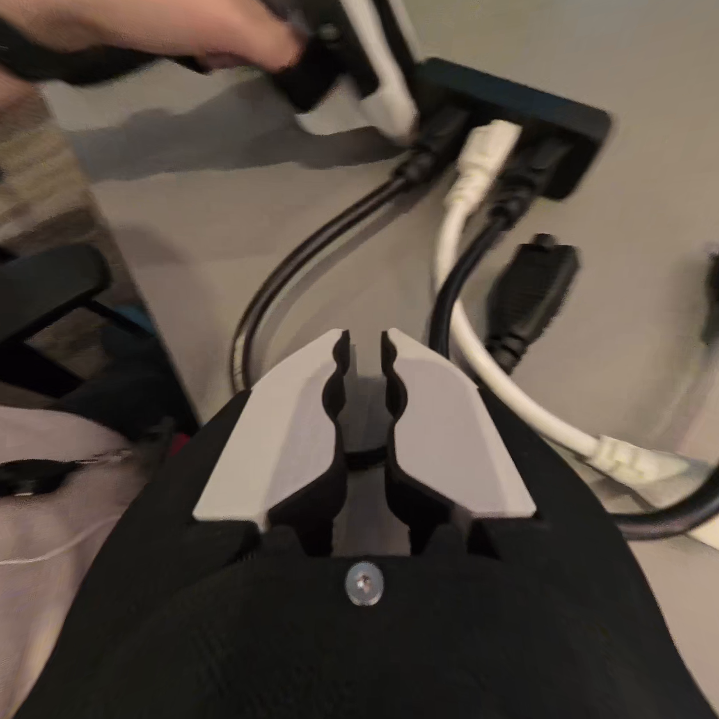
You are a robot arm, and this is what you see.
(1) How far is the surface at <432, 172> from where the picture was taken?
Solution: 19.4cm
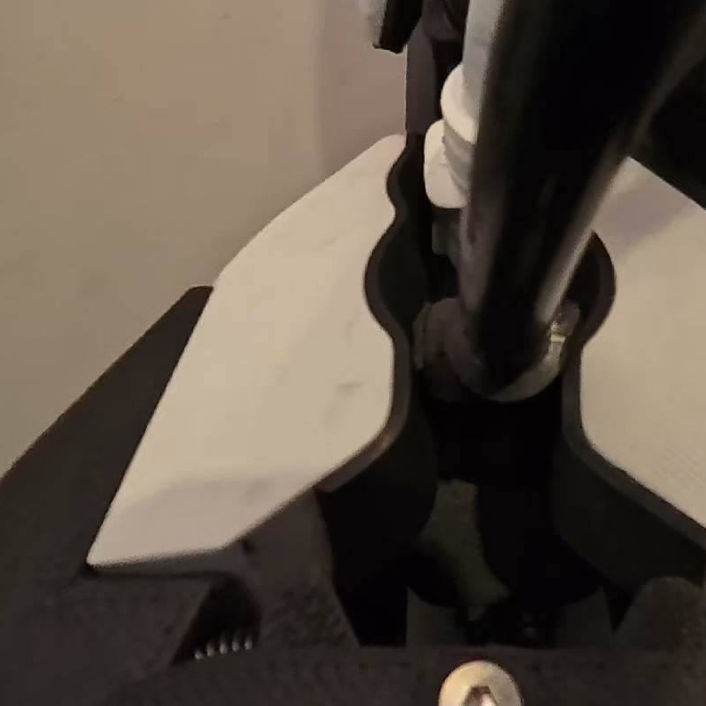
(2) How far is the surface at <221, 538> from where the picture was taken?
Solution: 7.3cm
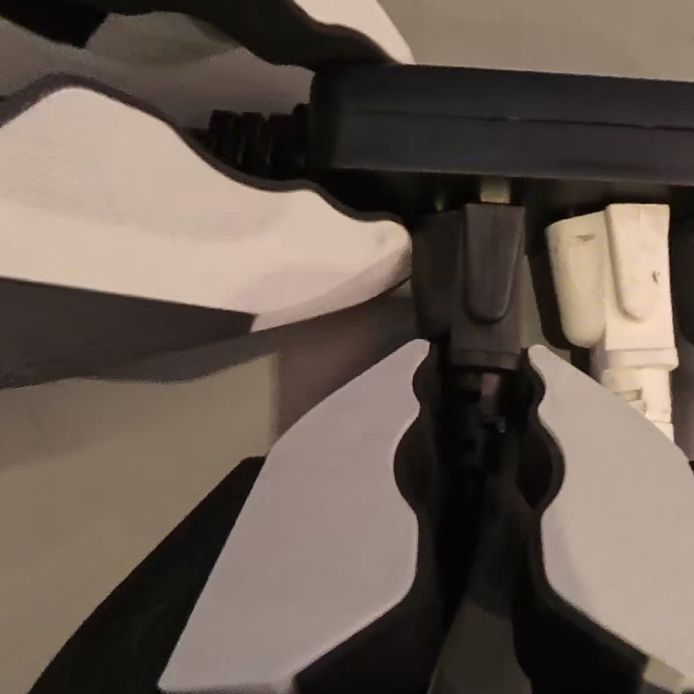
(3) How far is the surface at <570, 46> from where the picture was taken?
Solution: 16.3cm
